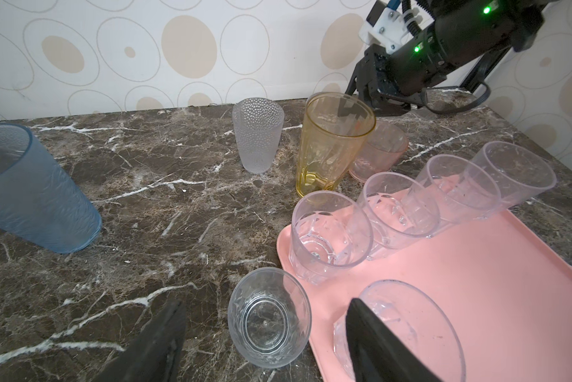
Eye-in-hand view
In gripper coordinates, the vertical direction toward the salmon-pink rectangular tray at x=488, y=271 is down.
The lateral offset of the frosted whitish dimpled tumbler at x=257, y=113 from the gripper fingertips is 7 millimeters left.
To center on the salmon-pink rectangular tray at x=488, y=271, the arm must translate right.
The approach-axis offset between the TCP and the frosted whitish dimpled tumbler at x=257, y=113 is 294 millimeters.
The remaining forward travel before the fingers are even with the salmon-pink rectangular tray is 153 millimeters.
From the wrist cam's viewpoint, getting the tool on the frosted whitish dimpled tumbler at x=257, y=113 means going up.
